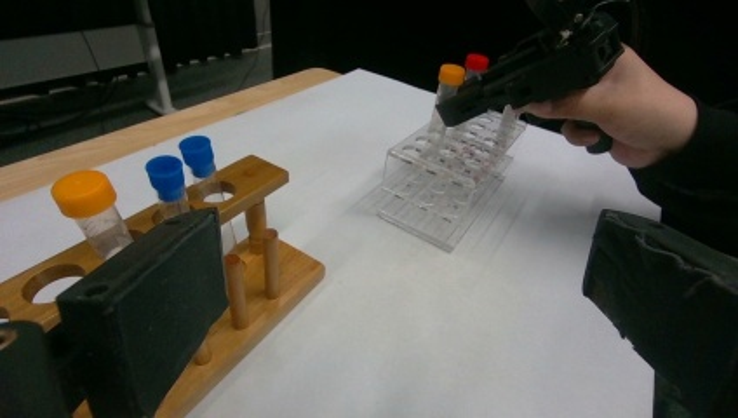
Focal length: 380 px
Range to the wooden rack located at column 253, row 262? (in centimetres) 28.1
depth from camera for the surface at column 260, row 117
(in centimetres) 50.0
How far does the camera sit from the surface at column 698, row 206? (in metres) 0.305
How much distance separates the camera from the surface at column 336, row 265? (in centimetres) 30.8
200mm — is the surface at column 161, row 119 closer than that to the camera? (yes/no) no
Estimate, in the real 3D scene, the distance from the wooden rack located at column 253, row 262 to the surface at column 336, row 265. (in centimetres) 6.6
